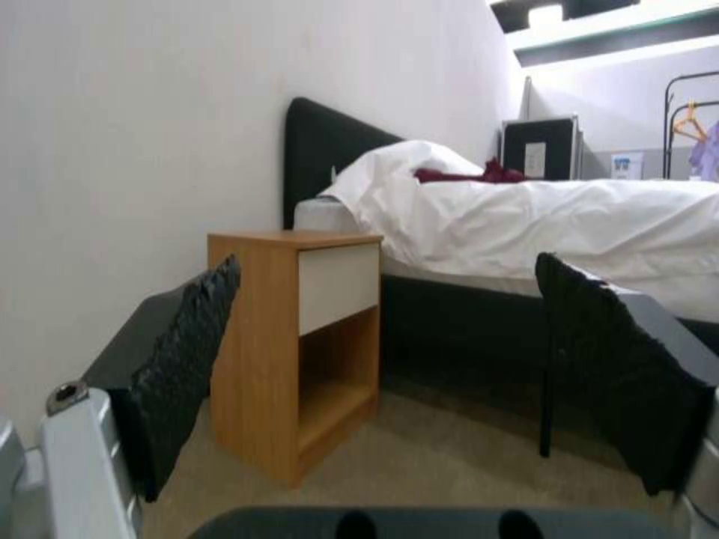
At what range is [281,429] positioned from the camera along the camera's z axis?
852 mm

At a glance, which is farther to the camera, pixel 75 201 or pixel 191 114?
pixel 191 114

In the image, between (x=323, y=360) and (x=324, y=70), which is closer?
(x=323, y=360)

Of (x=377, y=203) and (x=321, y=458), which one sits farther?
(x=377, y=203)

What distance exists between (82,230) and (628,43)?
5.764 metres

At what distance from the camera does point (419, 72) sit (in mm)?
2375

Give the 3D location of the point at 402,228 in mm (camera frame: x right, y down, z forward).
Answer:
(133, -99, 1137)

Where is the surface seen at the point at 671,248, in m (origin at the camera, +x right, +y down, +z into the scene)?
(0.691, -0.038, 0.804)

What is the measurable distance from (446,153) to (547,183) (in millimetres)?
555

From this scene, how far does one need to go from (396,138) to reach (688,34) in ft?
14.257

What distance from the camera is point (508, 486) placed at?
0.882m

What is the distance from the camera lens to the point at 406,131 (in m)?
2.286

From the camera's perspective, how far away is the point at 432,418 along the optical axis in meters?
1.152

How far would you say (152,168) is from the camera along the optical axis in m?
1.040

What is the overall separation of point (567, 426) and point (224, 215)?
4.002ft

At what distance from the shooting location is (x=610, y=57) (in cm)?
450.7

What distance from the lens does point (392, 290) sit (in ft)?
3.875
